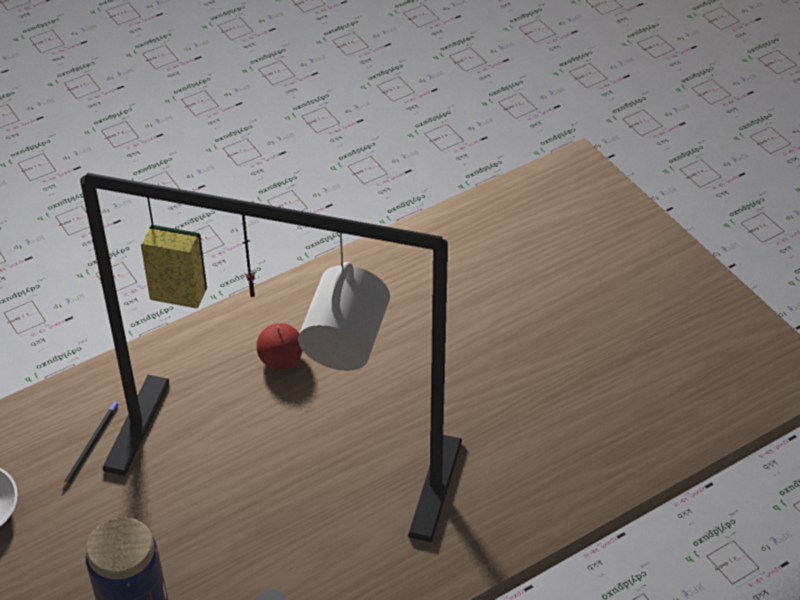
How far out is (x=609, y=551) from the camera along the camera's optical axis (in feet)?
9.02

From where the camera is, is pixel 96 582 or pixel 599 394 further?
pixel 599 394

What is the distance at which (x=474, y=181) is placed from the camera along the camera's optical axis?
340.5 centimetres

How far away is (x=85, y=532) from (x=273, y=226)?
4.788 feet

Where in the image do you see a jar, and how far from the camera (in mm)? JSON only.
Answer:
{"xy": [124, 562], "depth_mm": 1724}

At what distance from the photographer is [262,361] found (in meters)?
2.09

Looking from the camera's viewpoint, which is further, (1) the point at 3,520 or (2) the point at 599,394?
(2) the point at 599,394

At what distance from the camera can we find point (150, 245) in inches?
67.91

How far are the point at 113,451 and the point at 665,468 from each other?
70.2 centimetres

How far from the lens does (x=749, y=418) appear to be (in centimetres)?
204.4

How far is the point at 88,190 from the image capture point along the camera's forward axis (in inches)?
67.85

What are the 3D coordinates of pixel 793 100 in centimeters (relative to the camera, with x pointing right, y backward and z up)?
(90.1, -358.7, 45.7)

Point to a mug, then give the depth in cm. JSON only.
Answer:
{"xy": [344, 318], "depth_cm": 172.9}

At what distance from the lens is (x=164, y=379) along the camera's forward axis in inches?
81.83

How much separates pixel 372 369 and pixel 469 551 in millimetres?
316

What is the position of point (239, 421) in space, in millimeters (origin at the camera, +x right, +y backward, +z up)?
(-209, -2044, -159)

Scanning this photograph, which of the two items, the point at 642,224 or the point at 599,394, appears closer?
the point at 599,394

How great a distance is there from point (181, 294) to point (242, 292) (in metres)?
0.43

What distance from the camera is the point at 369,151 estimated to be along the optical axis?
11.397 feet
